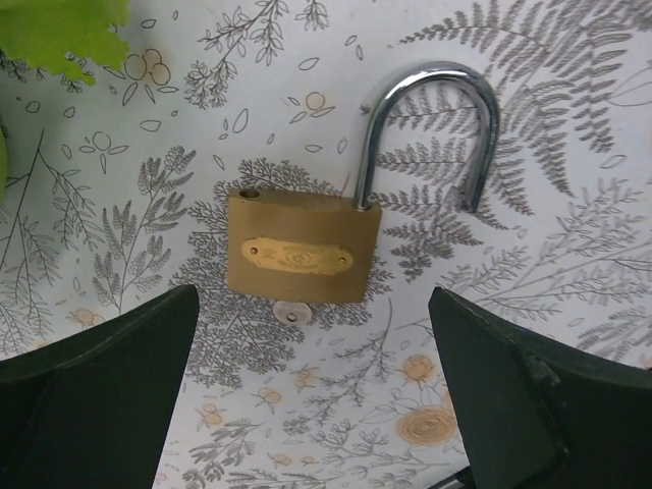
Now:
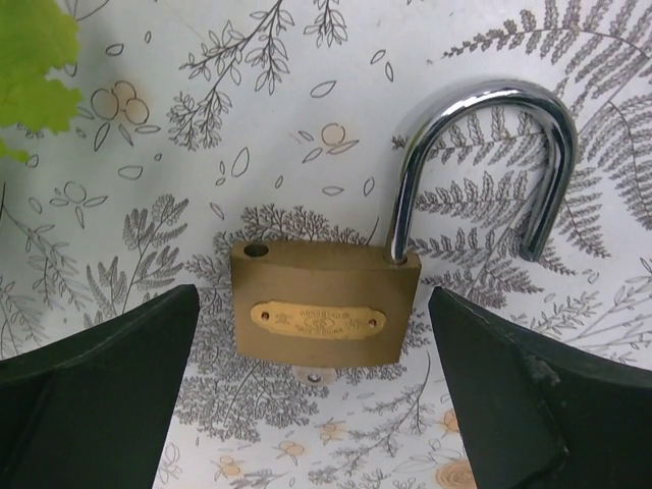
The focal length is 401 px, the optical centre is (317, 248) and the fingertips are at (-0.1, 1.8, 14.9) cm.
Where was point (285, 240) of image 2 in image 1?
[273, 190]
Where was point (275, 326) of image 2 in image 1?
[261, 260]
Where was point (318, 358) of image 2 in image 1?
[296, 291]
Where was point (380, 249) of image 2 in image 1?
[350, 199]
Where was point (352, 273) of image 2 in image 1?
[326, 214]
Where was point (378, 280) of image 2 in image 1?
[347, 222]
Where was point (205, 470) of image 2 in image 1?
[189, 418]
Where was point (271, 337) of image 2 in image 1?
[258, 271]
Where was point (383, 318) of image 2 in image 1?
[351, 257]
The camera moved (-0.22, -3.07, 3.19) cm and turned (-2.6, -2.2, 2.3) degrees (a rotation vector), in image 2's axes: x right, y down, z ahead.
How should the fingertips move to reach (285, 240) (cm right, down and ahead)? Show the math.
Same point in image 1: (273, 190)
Lens distortion: small
Corrected for the turn = (273, 190) rotated by (2.6, 2.2, -2.3) degrees = (286, 173)
Shift in y = 173 − 240 = -67 px
Pixels from centre = 173 − 248 = -75 px
Depth = (focal length × move down − pixels from centre × move ahead) / shift = (401 × (-3.07) − (-75) × 3.19) / (-67) = (-1231.07 − (-239.25)) / (-67) = -991.82 / (-67) = 14.8 cm
Right of the camera = (x − centre x) × depth / focal length = (285 − 317) × 14.8 / 401 = -1.2 cm
Down from the camera = (y − centre y) × depth / focal length = (240 − 248) × 14.8 / 401 = -0.3 cm
From the fingertips = (right, down, depth) − fingertips = (-1.2, -0.3, 14.8) − (-0.1, 1.8, 14.9) = (-1.1, -2.1, -0.1) cm
Would the fingertips close on that exact spot? maybe
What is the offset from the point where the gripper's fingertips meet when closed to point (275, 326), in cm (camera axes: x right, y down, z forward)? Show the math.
Same point in image 1: (261, 260)
Lens distortion: small
Corrected for the turn = (261, 260) rotated by (2.6, 2.2, -2.3) degrees = (277, 244)
Shift in y = 244 − 326 = -82 px
Pixels from centre = 244 − 248 = -4 px
Depth = (focal length × move down − pixels from centre × move ahead) / shift = (401 × (-3.07) − (-4) × 3.19) / (-82) = (-1231.07 − (-12.76)) / (-82) = -1218.31 / (-82) = 14.9 cm
Right of the camera = (x − centre x) × depth / focal length = (275 − 317) × 14.9 / 401 = -1.6 cm
Down from the camera = (y − centre y) × depth / focal length = (326 − 248) × 14.9 / 401 = 2.9 cm
From the fingertips = (right, down, depth) − fingertips = (-1.6, 2.9, 14.9) − (-0.1, 1.8, 14.9) = (-1.5, 1.1, 0.0) cm
Would the fingertips close on that exact spot? yes
